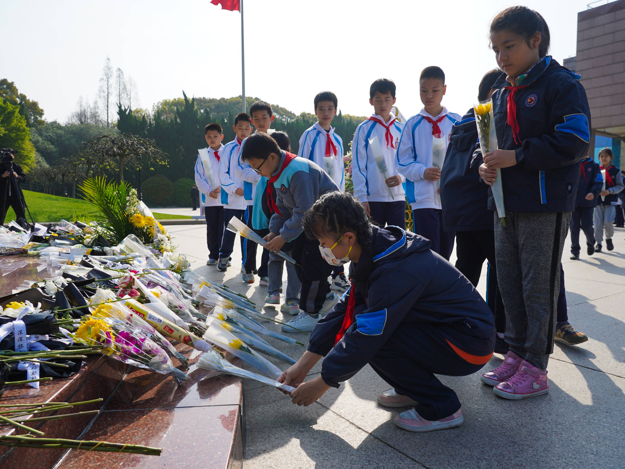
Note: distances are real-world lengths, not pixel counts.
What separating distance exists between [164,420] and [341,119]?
4709 cm

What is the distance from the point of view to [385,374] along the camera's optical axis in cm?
202

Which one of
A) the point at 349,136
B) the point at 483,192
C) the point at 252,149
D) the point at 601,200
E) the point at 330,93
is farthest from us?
the point at 349,136

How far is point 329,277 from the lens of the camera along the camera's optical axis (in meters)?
5.45

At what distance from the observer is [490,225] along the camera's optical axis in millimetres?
2738

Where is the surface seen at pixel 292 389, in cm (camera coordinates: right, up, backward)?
(-9, -73, -204)

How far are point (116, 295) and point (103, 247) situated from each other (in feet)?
7.13

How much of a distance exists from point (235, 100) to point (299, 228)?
7805 cm

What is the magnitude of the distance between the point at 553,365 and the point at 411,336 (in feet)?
4.32

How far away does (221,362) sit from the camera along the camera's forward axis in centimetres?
212

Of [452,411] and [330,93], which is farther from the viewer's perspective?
[330,93]

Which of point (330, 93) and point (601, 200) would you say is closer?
point (330, 93)

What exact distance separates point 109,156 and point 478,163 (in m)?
21.9

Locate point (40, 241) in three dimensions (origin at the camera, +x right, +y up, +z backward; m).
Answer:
(-3.49, -0.09, -5.68)

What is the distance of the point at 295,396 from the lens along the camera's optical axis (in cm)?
189

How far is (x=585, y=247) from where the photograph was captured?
845 cm

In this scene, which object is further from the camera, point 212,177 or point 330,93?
point 212,177

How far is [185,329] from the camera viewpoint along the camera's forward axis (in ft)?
7.74

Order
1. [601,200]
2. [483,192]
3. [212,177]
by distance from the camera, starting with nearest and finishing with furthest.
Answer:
1. [483,192]
2. [212,177]
3. [601,200]

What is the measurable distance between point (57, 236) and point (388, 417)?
500 centimetres

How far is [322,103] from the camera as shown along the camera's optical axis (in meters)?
4.71

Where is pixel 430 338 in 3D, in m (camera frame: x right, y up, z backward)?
(0.53, -0.47, -1.93)

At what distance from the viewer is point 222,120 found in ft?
117
